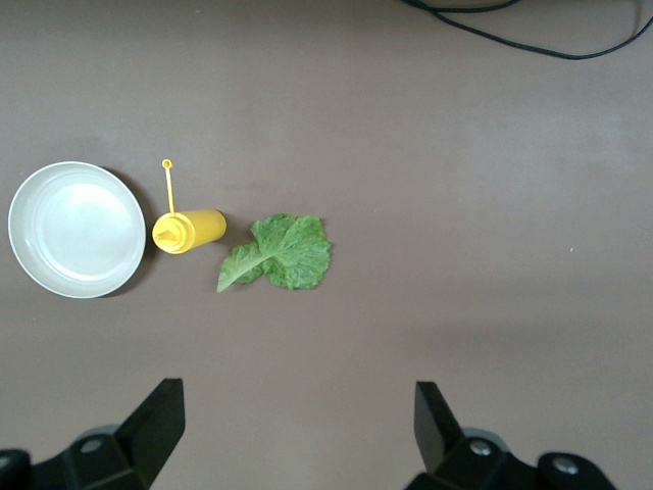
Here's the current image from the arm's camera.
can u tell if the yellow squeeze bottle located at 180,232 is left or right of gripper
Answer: left
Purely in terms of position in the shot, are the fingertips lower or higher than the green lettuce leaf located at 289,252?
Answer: lower
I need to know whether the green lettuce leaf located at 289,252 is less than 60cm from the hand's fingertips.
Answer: yep
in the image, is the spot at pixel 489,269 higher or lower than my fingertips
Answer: higher
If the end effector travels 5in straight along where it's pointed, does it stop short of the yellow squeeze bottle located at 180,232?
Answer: yep
